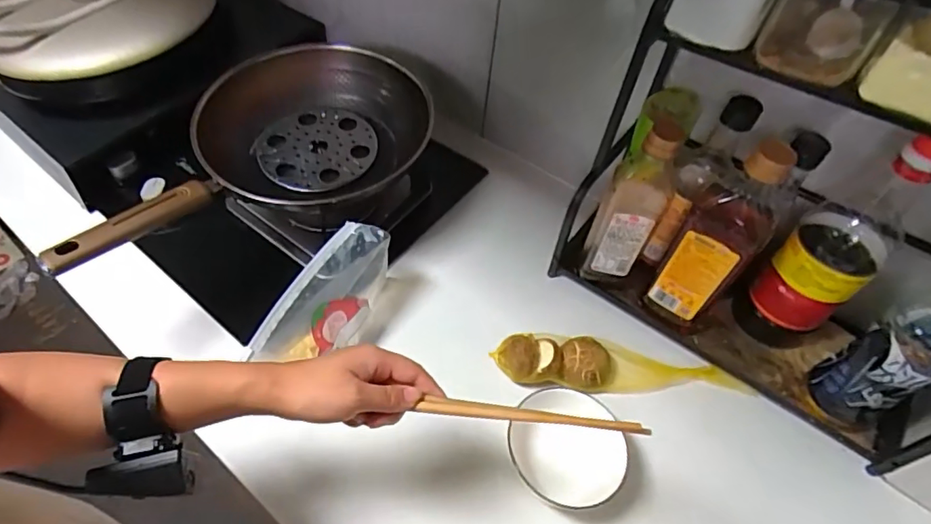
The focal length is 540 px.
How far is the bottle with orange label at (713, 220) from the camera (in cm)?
57.8
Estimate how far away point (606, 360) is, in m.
0.600
